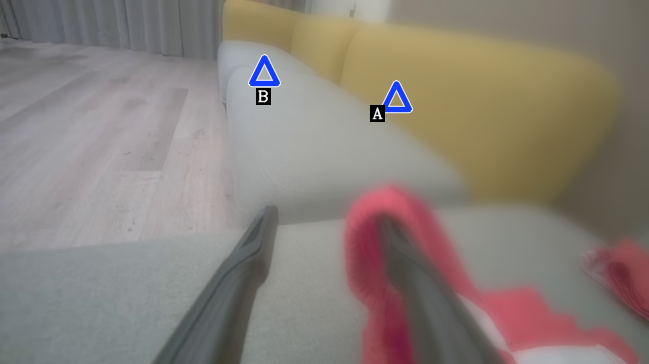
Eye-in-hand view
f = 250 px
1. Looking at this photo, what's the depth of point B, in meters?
1.148 m.
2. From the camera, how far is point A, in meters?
0.979 m.
